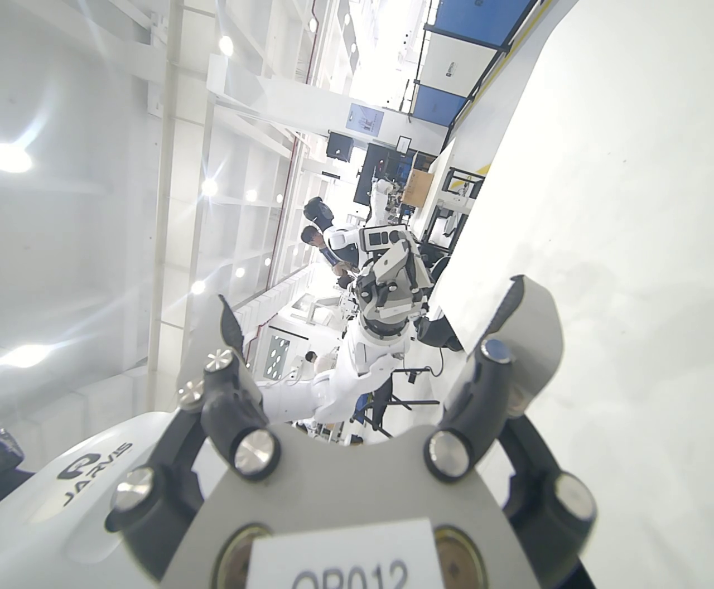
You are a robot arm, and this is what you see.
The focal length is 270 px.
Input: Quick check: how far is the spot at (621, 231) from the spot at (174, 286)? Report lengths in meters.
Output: About 4.368 meters.
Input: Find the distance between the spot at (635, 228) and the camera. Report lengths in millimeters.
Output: Looks like 199 millimeters.
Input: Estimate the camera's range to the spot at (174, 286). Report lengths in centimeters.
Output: Maybe 351.0 centimeters.
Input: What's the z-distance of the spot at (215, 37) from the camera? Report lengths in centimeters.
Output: I'd say 297.8 centimeters.
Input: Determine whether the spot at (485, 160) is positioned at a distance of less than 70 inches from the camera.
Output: No
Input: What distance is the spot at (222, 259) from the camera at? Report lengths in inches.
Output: Roughly 175.0 inches from the viewpoint.
